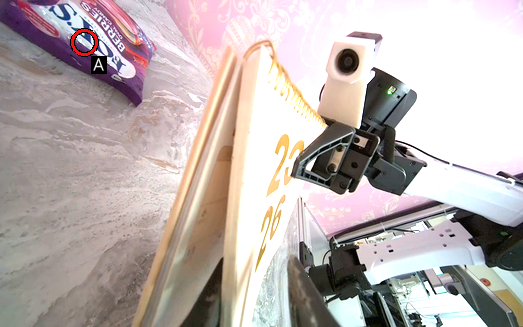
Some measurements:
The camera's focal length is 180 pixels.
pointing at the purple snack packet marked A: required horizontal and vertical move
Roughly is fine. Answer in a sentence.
The offset is 191mm to the left and 106mm up.

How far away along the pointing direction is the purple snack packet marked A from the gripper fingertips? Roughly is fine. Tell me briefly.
Roughly 171mm.

